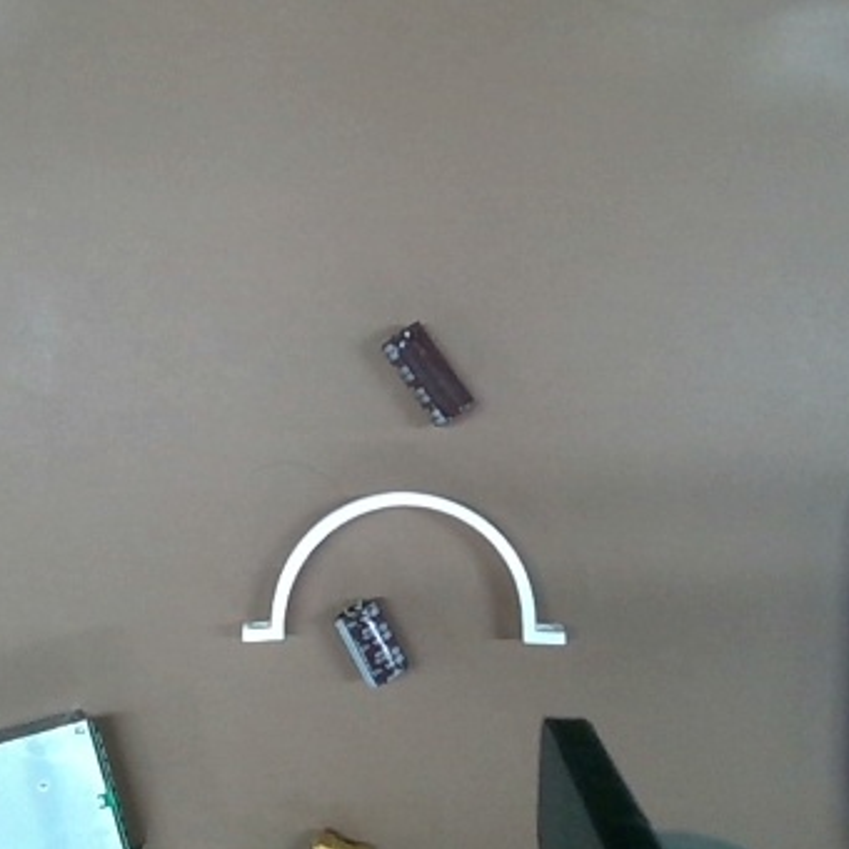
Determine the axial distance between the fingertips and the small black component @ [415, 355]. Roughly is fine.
about 44 centimetres
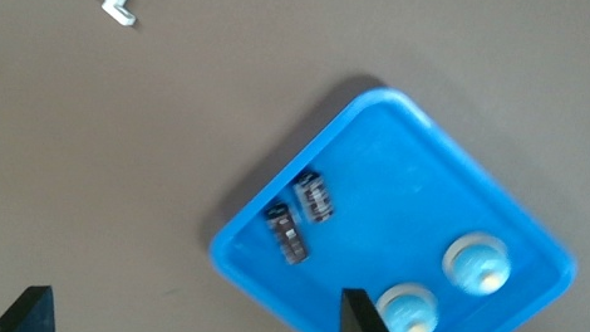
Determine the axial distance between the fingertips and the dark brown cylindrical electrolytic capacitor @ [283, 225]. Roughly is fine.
about 33 centimetres
